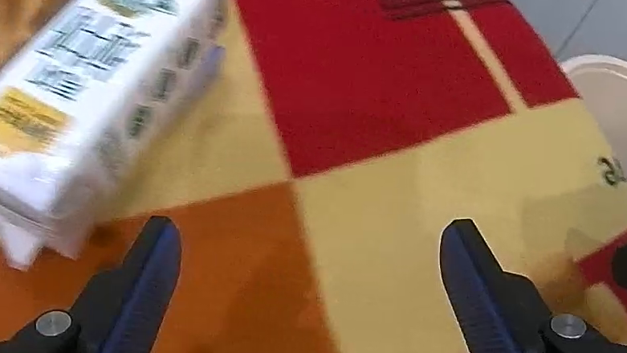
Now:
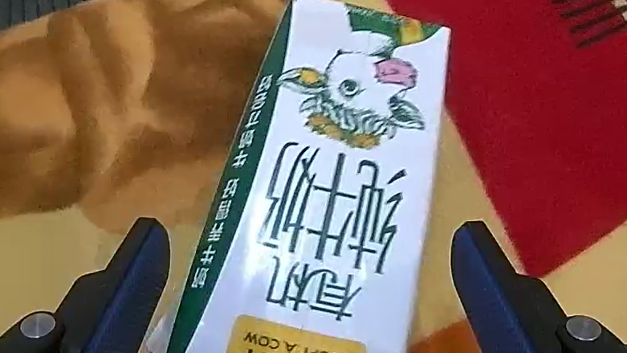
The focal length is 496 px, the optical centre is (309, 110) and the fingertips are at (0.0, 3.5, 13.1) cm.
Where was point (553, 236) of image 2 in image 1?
[327, 146]
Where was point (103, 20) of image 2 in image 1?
out of view
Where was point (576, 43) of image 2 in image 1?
[391, 17]
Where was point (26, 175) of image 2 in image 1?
out of view
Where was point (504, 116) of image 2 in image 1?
[301, 57]
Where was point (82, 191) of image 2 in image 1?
out of view
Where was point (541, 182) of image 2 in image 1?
[322, 106]
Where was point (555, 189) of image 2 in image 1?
[338, 114]
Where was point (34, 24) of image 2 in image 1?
out of view
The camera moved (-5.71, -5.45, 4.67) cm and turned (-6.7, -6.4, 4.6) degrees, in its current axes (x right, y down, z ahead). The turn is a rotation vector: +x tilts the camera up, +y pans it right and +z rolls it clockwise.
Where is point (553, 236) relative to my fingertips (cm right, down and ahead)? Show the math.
Match in image 1: (327, 146)
Lens distortion: too large to triangulate
Depth by eye ≈ 15.7 cm
Right of the camera ≈ 8.7 cm
Down from the camera ≈ 4.5 cm
Offset = (right, down, depth) - fingertips = (8.7, 4.5, 15.7) - (0.0, 3.5, 13.1) = (8.7, 1.0, 2.6) cm
Between the fingers? no
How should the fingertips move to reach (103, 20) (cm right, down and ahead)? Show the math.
Match in image 1: out of view, so can't triangulate
Depth by eye ≈ 19.7 cm
Right of the camera ≈ -8.8 cm
Down from the camera ≈ -3.8 cm
Offset = (right, down, depth) - fingertips = (-8.8, -3.8, 19.7) - (0.0, 3.5, 13.1) = (-8.8, -7.3, 6.6) cm
Between the fingers? no
